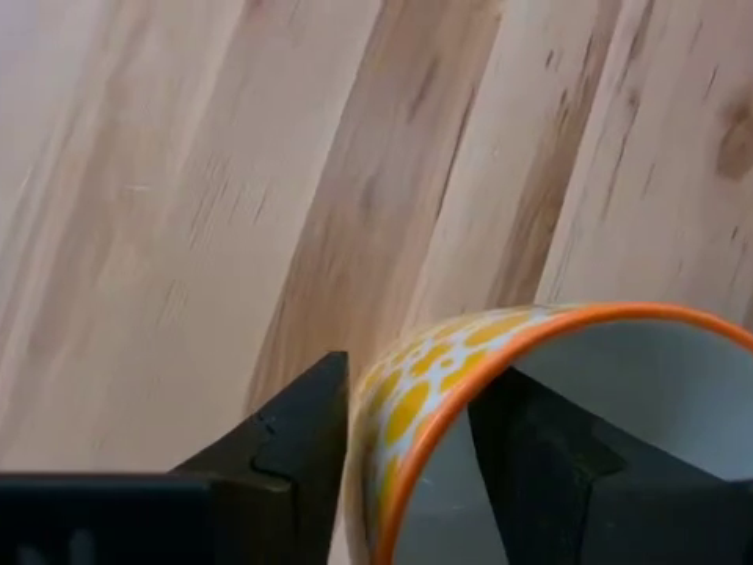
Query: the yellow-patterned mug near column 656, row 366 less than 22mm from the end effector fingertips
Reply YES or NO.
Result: NO
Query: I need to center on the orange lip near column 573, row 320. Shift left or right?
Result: right
